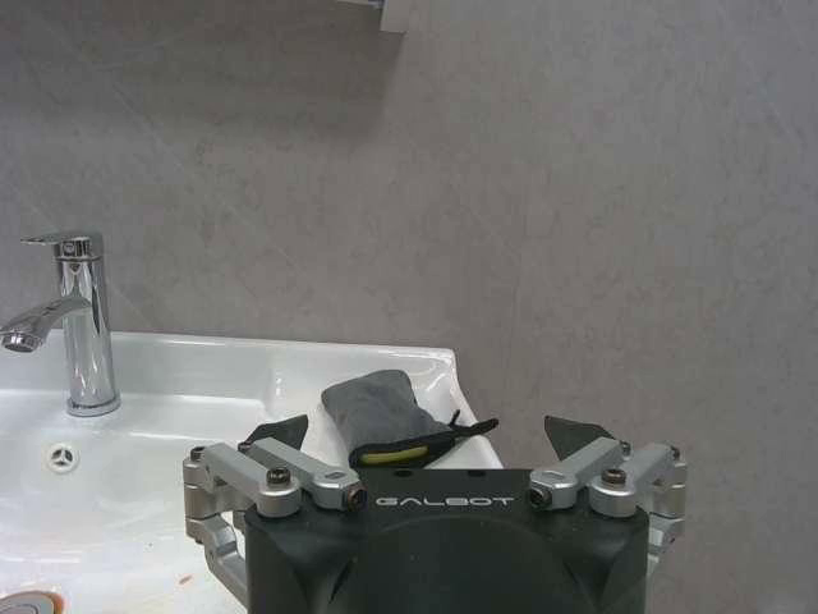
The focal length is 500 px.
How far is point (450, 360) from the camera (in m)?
0.607
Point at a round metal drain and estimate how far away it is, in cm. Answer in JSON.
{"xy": [60, 459], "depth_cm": 48.3}
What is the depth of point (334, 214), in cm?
58.7
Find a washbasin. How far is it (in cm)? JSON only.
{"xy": [92, 512], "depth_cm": 48.4}
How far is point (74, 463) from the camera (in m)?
0.484
